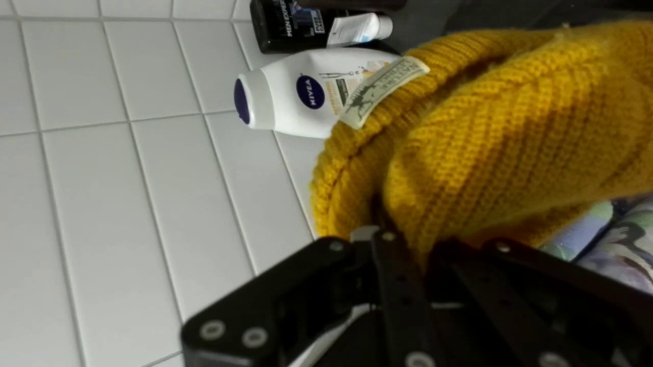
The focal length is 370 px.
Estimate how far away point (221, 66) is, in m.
0.463
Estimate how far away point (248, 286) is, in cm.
10.0
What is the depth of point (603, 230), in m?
0.435
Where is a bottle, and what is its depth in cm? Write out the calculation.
Pixel: (311, 94)
Edge pixels: (314, 49), (319, 137)
Span in pixels = √((319 - 314)² + (137 - 49)²) = 88 px
Real span ≈ 10.7 cm
Distance from the camera = focal length · real span / span in pixels = 370 · 10.7 / 88 = 45.0 cm
